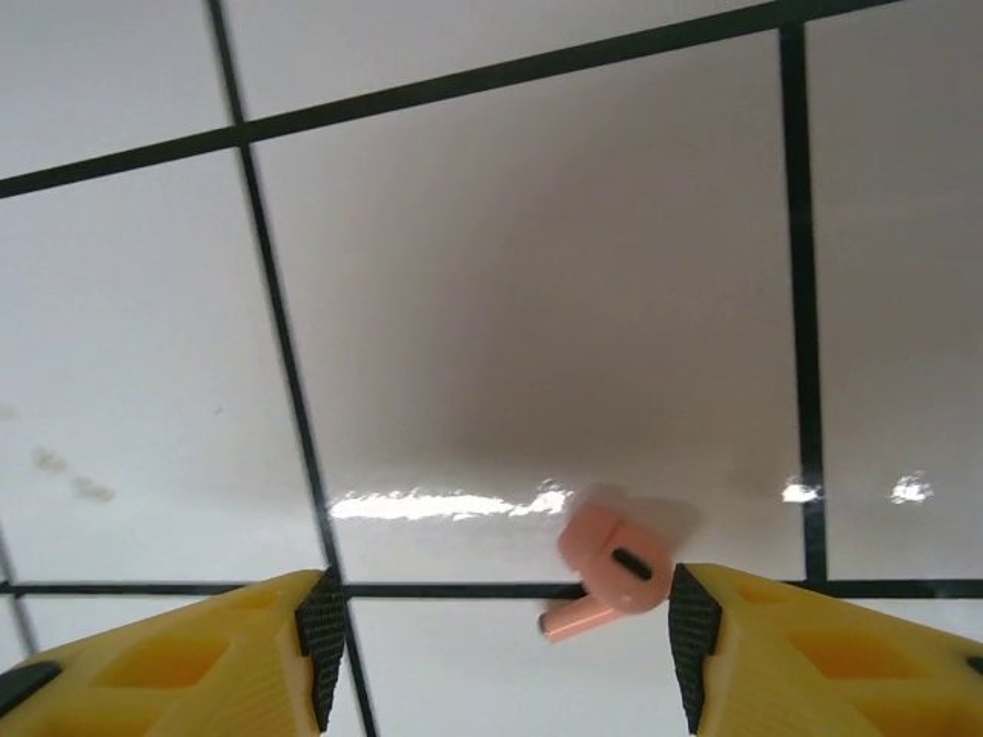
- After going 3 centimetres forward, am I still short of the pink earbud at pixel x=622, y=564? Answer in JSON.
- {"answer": false}
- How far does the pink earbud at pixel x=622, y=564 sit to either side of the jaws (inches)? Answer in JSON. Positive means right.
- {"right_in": 0.9}
